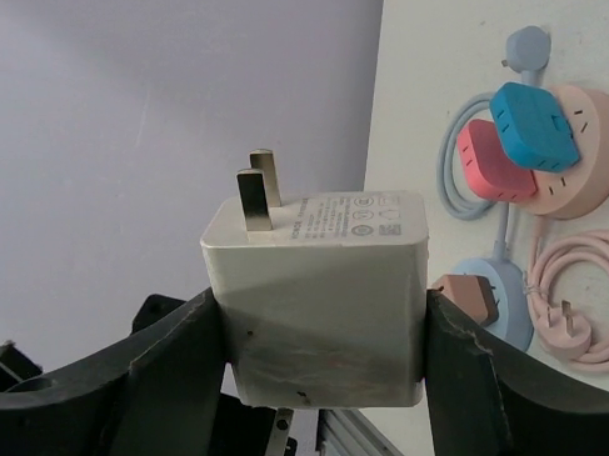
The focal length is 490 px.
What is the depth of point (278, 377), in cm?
13.3
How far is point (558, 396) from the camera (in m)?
0.071
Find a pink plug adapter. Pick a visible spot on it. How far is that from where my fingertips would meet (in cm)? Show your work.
Where the fingertips would meet: pixel (327, 300), depth ≈ 14.9 cm
Pink plug adapter: pixel (493, 176), depth ≈ 36.1 cm
Ahead = object depth − fingertip depth = 36.1 − 14.9 = 21.2 cm
Right of the fingertips ≈ 11.4 cm
Down from the fingertips ≈ -6.8 cm
Straight-line distance = √(ahead² + right² + down²) = √(21.2² + 11.4² + (-6.8)²) = 25.0 cm
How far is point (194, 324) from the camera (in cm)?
11.1
